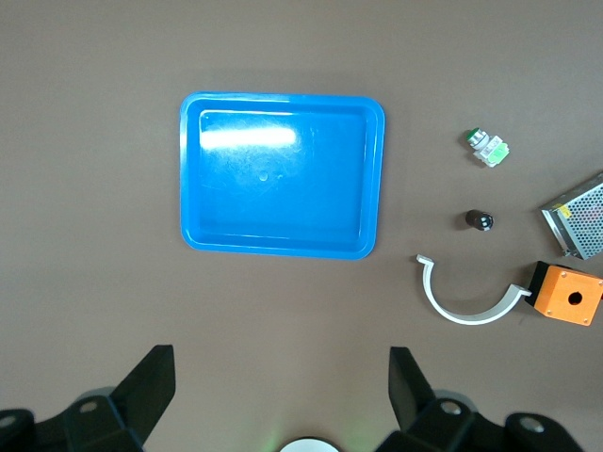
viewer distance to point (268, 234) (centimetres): 64.5
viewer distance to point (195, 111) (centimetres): 60.4
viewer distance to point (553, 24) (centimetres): 55.3
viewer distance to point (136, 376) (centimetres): 12.3
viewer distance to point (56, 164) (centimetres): 64.8
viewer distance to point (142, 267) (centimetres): 67.2
